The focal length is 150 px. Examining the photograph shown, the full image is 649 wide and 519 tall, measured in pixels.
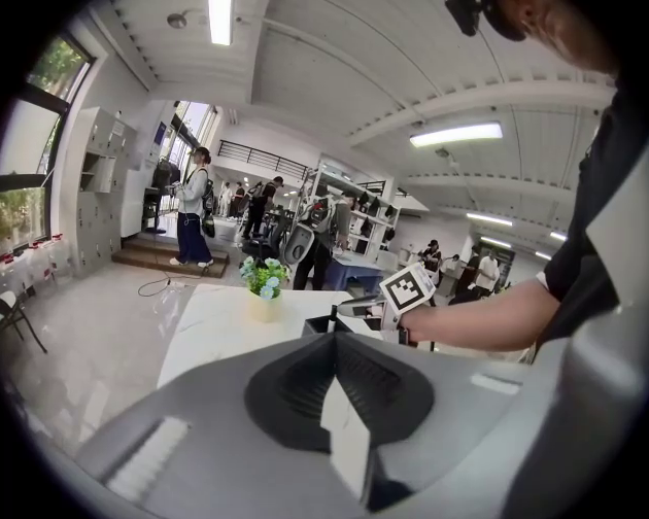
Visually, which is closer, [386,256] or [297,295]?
[297,295]

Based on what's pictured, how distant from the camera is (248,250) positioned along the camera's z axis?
7.116 ft

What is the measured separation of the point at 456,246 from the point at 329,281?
473.1cm

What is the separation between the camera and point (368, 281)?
2.324 m

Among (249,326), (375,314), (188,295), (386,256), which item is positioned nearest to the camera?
(375,314)

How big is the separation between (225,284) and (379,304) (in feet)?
6.838

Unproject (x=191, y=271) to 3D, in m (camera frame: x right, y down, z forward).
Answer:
(-1.795, 0.159, 1.722)

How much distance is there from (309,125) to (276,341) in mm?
3234

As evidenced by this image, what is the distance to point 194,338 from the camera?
0.285 metres

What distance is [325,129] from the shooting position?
2.409 metres

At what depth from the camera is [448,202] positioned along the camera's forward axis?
3.778m

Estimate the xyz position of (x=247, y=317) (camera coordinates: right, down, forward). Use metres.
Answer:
(-0.236, 0.179, 0.434)

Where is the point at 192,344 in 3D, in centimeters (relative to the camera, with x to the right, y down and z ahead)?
(-30.5, 19.5, 26.8)

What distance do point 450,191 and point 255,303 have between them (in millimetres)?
4740

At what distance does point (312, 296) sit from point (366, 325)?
0.274 metres

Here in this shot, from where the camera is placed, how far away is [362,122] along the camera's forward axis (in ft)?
6.627

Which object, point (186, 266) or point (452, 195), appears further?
point (452, 195)

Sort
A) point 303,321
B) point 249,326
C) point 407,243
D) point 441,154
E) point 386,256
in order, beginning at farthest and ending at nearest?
point 407,243, point 386,256, point 441,154, point 303,321, point 249,326

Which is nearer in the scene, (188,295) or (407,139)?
(188,295)

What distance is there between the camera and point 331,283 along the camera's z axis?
6.767ft

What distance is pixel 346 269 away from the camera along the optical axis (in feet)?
6.255

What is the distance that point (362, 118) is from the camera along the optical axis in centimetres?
194.2

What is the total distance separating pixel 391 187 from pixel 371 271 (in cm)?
255.8
